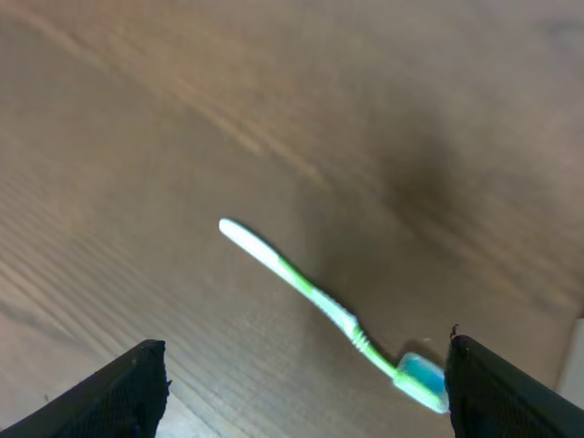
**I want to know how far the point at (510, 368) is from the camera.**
Maybe 0.075 m.

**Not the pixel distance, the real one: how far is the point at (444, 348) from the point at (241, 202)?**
About 0.177 m, straight-line.

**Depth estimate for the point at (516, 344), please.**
Close to 0.267 m.

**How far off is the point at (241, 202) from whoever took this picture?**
0.299 m or so.

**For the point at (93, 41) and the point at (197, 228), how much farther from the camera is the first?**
Roughly 0.054 m.

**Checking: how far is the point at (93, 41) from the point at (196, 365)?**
About 0.287 m apart.

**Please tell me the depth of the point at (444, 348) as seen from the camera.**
Somewhere near 0.266 m.

